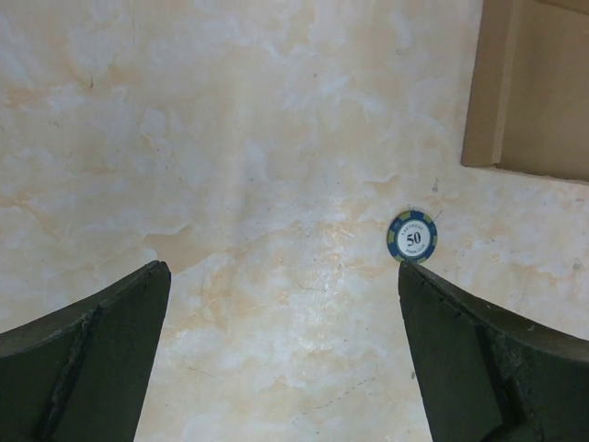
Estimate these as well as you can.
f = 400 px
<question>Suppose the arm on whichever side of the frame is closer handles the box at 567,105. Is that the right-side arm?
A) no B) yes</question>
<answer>B)</answer>
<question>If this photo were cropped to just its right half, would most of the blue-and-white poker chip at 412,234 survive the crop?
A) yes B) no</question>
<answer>A)</answer>
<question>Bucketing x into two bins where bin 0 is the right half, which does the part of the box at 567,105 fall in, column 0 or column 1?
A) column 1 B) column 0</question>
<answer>B)</answer>
